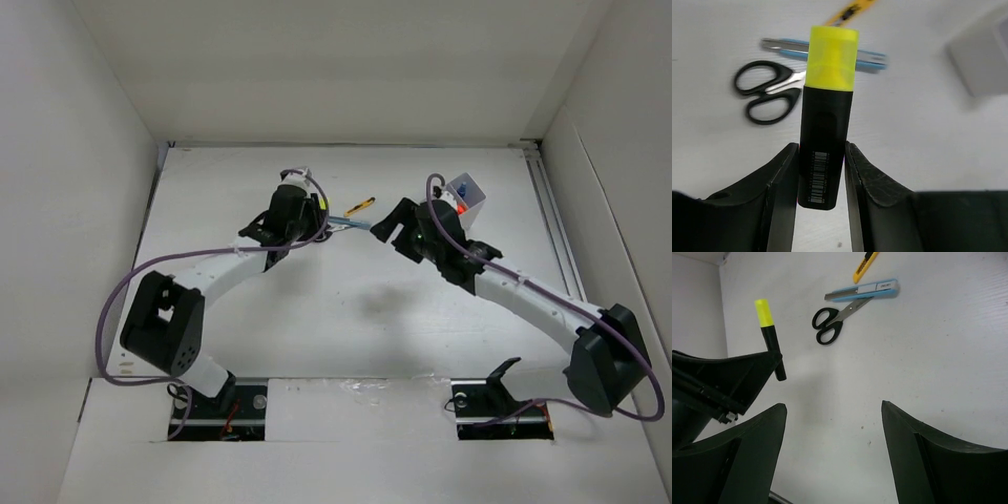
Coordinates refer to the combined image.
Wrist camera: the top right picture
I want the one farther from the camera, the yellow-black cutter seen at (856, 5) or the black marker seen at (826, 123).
The yellow-black cutter.
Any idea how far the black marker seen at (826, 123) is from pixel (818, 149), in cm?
1.5 centimeters.
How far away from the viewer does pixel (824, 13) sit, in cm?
27.5 centimeters.
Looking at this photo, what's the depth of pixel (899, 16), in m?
0.314 meters.
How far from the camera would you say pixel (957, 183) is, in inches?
13.6 inches.
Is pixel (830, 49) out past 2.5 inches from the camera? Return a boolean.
True
